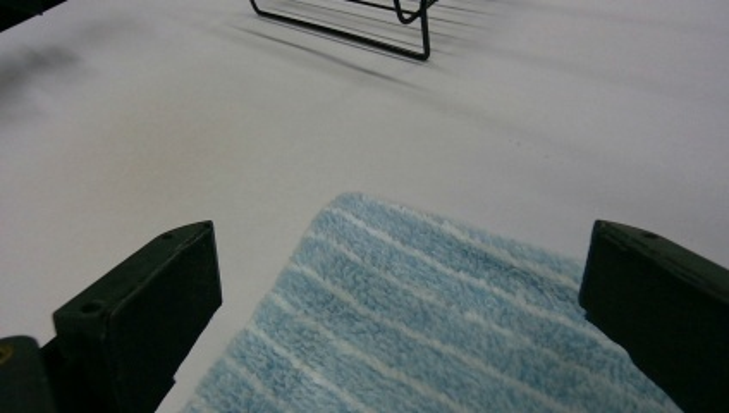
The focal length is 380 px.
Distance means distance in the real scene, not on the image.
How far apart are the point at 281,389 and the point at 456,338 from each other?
69 mm

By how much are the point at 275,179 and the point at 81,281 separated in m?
0.114

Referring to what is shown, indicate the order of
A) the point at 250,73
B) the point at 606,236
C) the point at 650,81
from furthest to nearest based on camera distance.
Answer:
the point at 250,73 > the point at 650,81 > the point at 606,236

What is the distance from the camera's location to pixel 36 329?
18.1 centimetres

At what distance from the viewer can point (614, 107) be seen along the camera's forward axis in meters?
0.192

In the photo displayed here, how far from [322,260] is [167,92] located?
0.727 ft

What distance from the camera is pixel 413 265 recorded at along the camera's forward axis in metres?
0.161

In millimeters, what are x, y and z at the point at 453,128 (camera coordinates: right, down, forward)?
(49, -43, 207)

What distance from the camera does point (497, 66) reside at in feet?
0.762

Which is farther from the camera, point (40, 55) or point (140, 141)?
point (40, 55)

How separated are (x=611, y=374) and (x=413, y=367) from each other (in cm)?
6.5

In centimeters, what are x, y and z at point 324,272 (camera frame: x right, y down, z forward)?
(-1.8, 3.0, 16.8)

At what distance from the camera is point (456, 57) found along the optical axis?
0.807ft

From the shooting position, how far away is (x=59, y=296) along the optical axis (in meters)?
0.191

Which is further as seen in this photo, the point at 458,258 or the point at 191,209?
the point at 191,209

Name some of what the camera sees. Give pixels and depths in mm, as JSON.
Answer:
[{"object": "towel", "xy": [430, 317], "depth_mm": 145}]

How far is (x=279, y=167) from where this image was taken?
0.712 ft

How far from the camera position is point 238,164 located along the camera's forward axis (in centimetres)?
22.6
